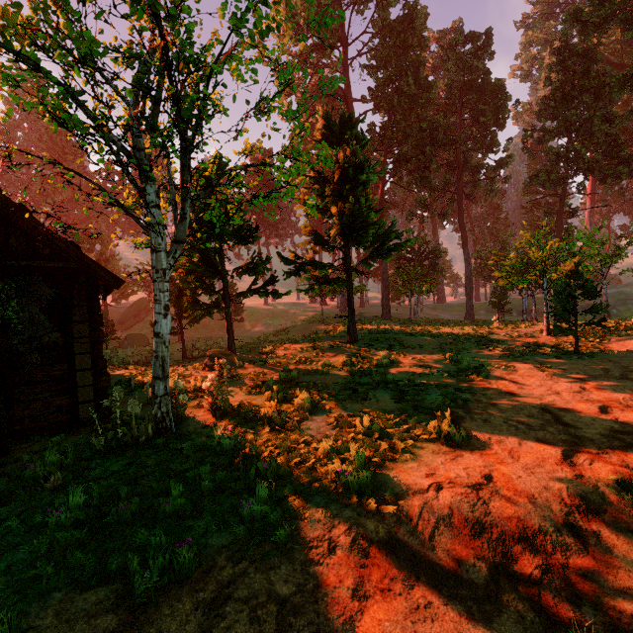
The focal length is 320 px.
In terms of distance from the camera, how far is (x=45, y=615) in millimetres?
2918

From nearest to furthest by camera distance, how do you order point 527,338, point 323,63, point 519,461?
point 519,461
point 527,338
point 323,63

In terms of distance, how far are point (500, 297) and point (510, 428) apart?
970 inches

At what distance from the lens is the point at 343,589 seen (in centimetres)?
320

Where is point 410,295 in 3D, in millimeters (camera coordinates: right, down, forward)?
(9032, -2033, 30266)

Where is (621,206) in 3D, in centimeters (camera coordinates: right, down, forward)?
(5706, -2062, 5919)

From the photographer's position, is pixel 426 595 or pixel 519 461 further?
pixel 519 461

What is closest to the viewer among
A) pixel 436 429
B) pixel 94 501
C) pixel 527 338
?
pixel 94 501

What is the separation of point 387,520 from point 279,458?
2088 mm

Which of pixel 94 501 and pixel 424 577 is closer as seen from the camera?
pixel 424 577

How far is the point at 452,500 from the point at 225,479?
130 inches

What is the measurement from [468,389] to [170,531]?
8.08m

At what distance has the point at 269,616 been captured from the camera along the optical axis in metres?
2.93

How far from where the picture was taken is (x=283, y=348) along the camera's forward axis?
1553cm

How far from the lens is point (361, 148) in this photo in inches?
584

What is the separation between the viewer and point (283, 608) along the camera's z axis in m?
3.00

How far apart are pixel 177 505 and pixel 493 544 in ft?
13.2

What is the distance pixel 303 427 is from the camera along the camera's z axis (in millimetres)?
6992

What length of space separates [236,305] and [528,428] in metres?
30.8

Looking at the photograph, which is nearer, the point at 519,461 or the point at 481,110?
the point at 519,461

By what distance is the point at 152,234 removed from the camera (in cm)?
657

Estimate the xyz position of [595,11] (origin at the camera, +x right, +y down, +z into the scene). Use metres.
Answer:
(20.66, -22.57, 23.41)

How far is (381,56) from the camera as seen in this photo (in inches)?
1232
